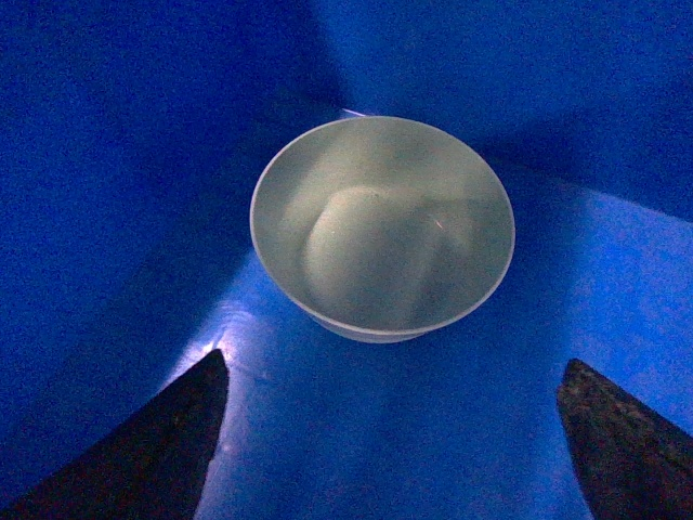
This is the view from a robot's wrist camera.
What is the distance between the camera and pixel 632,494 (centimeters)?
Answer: 7.5 centimeters
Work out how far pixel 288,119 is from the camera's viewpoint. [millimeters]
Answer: 289 millimeters
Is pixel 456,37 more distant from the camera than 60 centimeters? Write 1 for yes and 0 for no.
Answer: 0
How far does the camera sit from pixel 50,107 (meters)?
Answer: 0.161 meters
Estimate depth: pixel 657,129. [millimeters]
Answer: 226 millimeters
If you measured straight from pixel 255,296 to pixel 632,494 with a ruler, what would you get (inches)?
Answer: 7.3 inches
